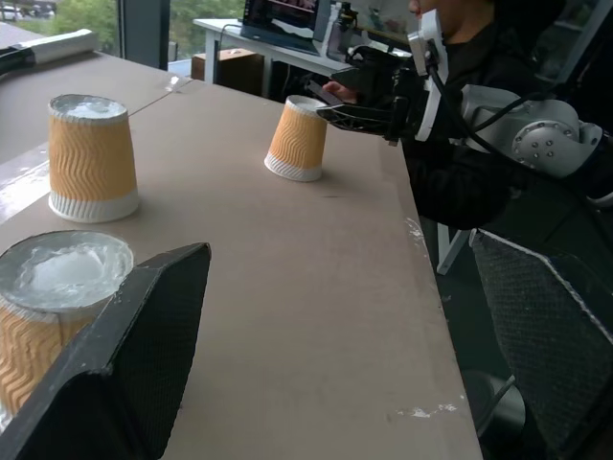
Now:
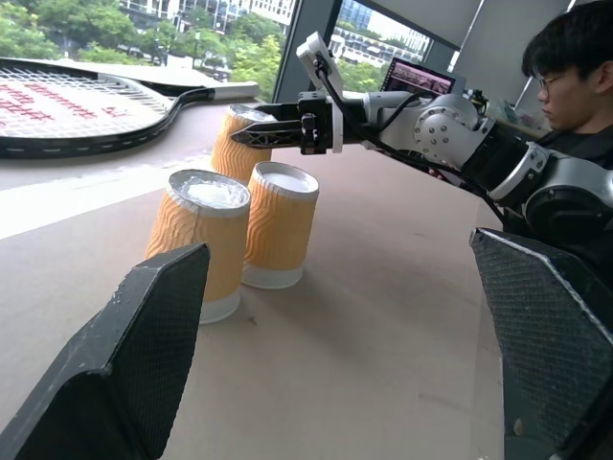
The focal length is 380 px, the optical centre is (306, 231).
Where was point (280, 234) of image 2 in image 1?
hidden
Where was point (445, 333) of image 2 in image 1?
[394, 318]
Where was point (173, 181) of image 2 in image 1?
[3, 274]
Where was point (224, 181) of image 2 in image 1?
[88, 240]
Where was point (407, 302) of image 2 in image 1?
[348, 293]
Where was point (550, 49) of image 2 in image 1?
out of view
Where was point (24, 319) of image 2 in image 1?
out of view
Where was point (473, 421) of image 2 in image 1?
[450, 420]
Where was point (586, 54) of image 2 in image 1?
out of view
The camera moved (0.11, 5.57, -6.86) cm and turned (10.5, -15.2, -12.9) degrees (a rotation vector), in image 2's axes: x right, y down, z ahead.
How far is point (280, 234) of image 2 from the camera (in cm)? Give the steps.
In image 1: hidden, so can't triangulate
Estimated depth: about 29.9 cm
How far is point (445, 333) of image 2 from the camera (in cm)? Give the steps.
In image 1: (394, 318)
Lens distortion: small
Corrected for the turn = (394, 318) rotated by (-10.5, 15.2, 12.9) degrees = (485, 442)
Shift in y = 442 - 333 = 109 px
Pixels from centre = 442 - 231 = 211 px
Depth = (focal length * move down - pixels from centre * move ahead) / shift = (380 * 5.57 - 211 * (-6.86)) / 109 = (2116.6 - (-1447.46)) / 109 = 3564.06 / 109 = 32.7 cm
